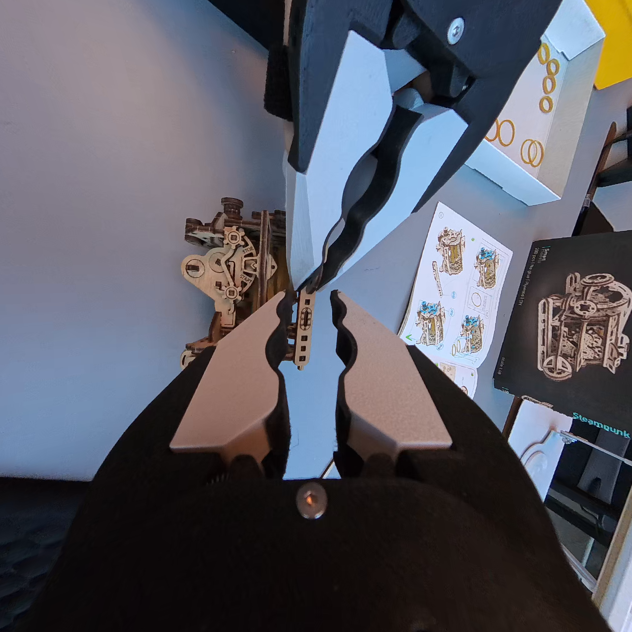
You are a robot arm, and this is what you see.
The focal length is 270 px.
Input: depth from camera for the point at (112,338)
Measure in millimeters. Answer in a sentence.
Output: The distance from the camera to the point at (112,338) is 176 millimeters.
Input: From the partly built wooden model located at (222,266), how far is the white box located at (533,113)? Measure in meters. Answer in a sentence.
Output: The direct distance between the partly built wooden model located at (222,266) and the white box located at (533,113) works out to 0.410 meters.
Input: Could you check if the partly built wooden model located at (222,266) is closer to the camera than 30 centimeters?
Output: Yes
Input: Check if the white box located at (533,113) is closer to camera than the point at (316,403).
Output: No
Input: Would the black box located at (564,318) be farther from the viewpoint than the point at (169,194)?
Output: Yes
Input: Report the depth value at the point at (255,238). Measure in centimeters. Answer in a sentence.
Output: The depth of the point at (255,238) is 15.7 centimeters.
